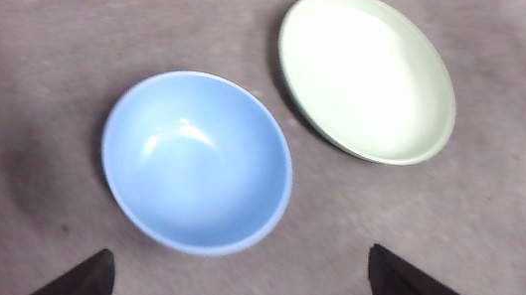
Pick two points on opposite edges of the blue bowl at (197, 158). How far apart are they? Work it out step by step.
Actual span ≈ 14.1 cm
Edge pixels: (127, 92), (267, 233)
Span in pixels = √((267 - 127)² + (233 - 92)²) = 199 px
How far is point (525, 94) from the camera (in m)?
0.57
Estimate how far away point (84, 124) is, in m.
0.35
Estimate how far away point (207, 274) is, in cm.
34.4
